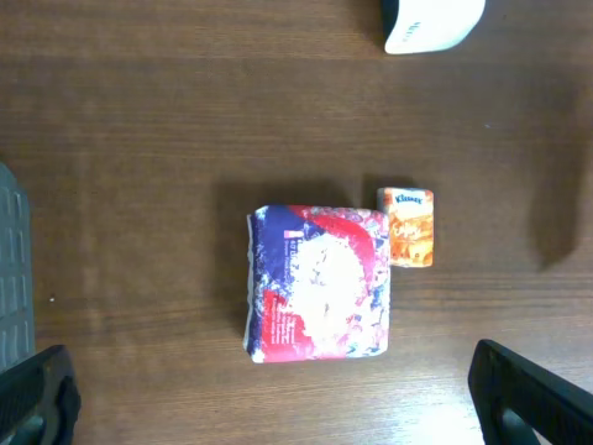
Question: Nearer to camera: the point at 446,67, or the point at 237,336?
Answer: The point at 237,336

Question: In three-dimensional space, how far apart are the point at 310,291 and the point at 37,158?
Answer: 11 inches

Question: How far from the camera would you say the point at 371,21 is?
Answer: 17 inches

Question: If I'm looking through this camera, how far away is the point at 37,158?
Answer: 14 inches

